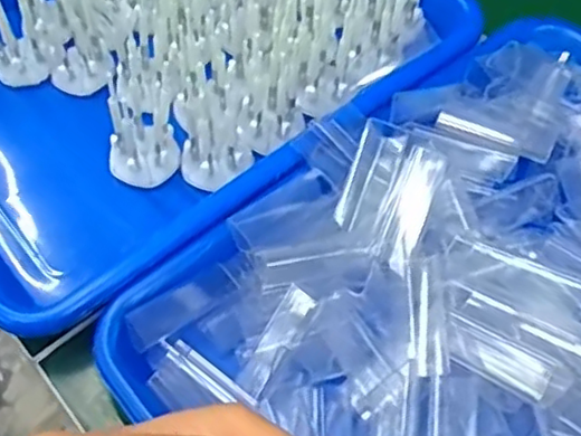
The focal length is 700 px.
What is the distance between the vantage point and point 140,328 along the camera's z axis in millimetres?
317

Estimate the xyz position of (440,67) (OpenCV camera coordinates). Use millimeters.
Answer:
(83, -86, 410)

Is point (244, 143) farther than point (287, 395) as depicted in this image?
Yes

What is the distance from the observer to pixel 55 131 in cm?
41.1

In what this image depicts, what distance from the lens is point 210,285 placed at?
0.34 metres

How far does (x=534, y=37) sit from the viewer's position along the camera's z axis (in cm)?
42.1

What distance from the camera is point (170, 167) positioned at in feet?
1.25

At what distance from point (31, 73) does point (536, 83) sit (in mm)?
289

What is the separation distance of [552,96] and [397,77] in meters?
0.08

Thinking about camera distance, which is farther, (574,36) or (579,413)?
(574,36)

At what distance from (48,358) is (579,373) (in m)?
0.23

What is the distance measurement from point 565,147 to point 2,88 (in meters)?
0.32

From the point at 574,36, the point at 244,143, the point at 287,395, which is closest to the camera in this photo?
the point at 287,395

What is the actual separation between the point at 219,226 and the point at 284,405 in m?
0.09

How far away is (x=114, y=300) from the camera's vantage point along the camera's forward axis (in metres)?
0.32

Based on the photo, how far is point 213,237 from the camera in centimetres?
34.2

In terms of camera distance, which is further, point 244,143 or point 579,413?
point 244,143

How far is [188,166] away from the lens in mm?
379

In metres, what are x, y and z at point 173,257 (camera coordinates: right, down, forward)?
(-0.057, 0.019, 0.335)

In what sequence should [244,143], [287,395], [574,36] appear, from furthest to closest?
[574,36] > [244,143] > [287,395]

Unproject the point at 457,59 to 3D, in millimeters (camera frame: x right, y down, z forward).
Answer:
(93, -91, 413)

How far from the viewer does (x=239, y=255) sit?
34.3cm

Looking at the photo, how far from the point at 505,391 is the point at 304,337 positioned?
0.271ft
